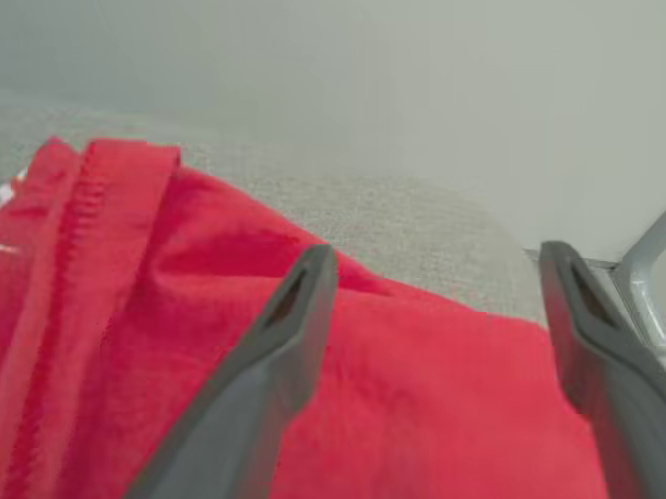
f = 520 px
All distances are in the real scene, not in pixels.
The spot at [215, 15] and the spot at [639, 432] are 488mm apart.
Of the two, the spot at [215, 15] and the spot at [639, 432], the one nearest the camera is the spot at [639, 432].
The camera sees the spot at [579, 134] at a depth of 565mm.
